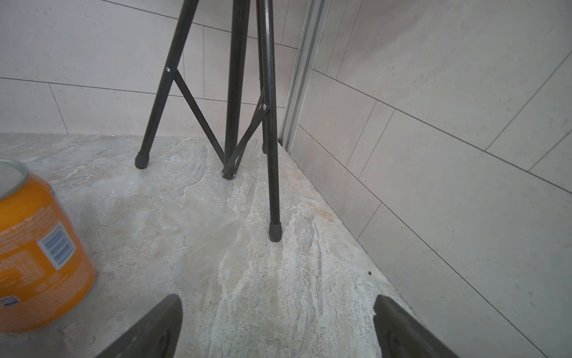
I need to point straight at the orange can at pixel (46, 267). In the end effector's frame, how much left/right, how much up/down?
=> 16.4 cm to the left, 2.1 cm down.
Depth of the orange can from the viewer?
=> Approx. 14.2 cm.
